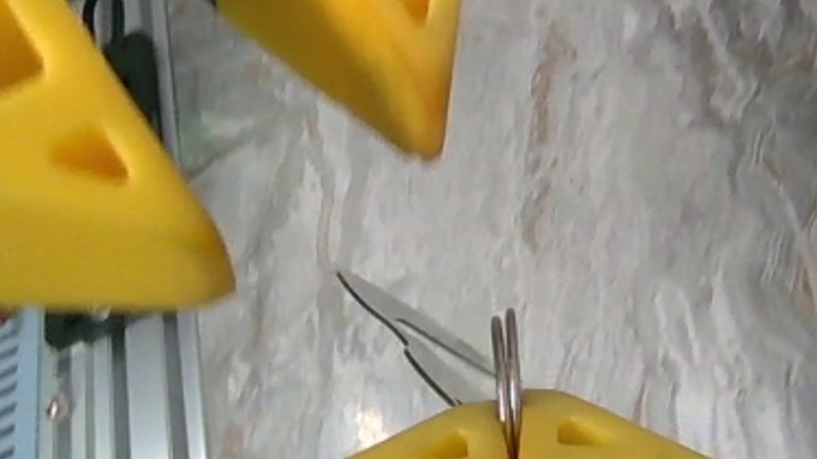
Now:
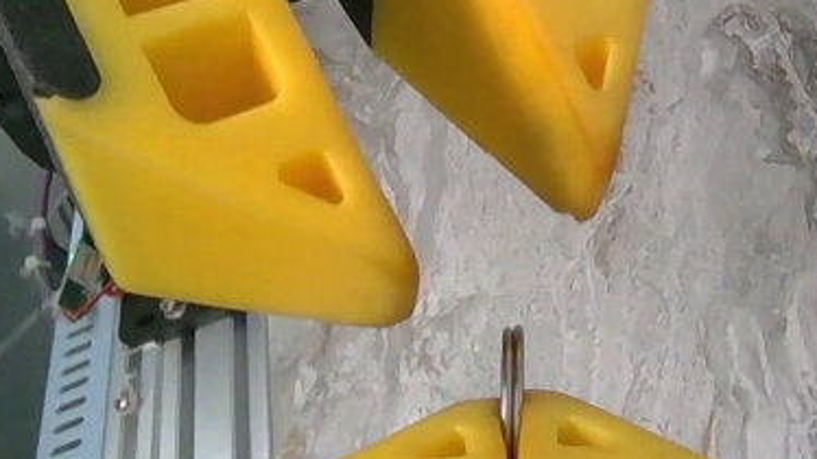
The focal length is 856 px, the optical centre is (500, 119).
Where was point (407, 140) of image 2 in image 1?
[329, 121]
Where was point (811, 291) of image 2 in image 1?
[735, 258]
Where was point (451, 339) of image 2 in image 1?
[382, 325]
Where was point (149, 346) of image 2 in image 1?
[78, 348]
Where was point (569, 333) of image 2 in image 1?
[499, 312]
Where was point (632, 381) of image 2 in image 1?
[563, 358]
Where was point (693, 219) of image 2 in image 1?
[619, 190]
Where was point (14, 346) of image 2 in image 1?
out of view
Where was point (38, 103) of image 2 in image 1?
moved
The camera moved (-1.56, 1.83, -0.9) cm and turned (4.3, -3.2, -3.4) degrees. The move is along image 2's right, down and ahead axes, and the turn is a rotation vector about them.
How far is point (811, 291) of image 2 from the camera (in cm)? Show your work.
Match in image 1: (735, 258)
Lens distortion: small
With the camera's turn undone = (735, 258) rotated by (-4.3, 3.2, 3.4) degrees = (781, 344)
Parallax in y = 344 - 291 = 53 px
Pixels from centre = 344 - 119 = 225 px
Depth = (focal length · move down - pixels from centre · move ahead) / parallax = (856 · 1.83 - 225 · (-0.9)) / 53 = (1566.48 - (-202.5)) / 53 = 1768.98 / 53 = 33.4 cm
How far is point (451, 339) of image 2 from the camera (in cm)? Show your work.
Match in image 1: (382, 325)
Lens distortion: small
With the camera's turn undone = (382, 325) rotated by (-4.3, 3.2, 3.4) degrees = (414, 387)
Parallax in y = 387 - 339 = 48 px
Pixels from centre = 387 - 119 = 268 px
Depth = (focal length · move down - pixels from centre · move ahead) / parallax = (856 · 1.83 - 268 · (-0.9)) / 48 = (1566.48 - (-241.2)) / 48 = 1807.68 / 48 = 37.7 cm
